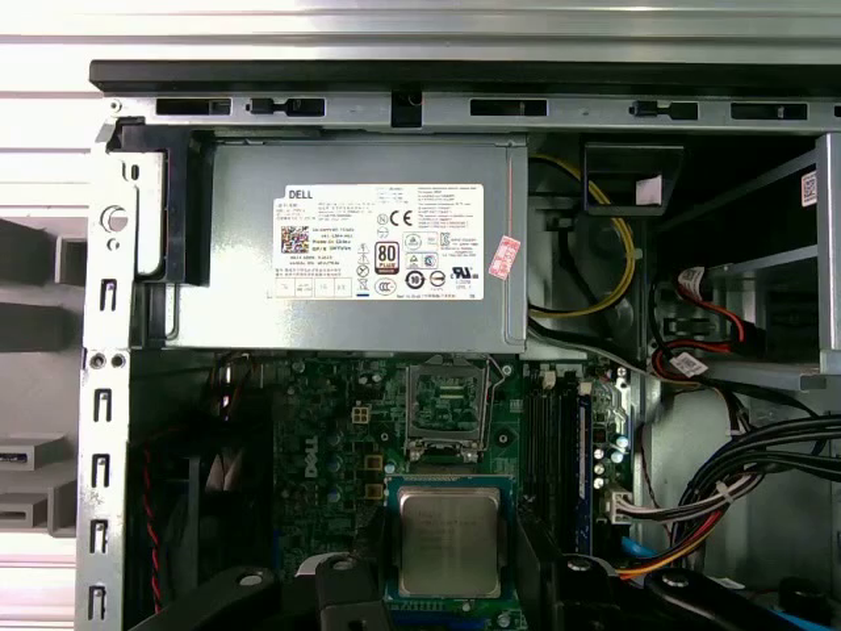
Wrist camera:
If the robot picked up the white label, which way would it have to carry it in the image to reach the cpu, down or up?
Down.
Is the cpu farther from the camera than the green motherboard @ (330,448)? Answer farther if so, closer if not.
Closer.
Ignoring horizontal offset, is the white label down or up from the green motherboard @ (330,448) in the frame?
Up.
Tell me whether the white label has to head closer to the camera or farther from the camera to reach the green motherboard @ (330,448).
Farther.
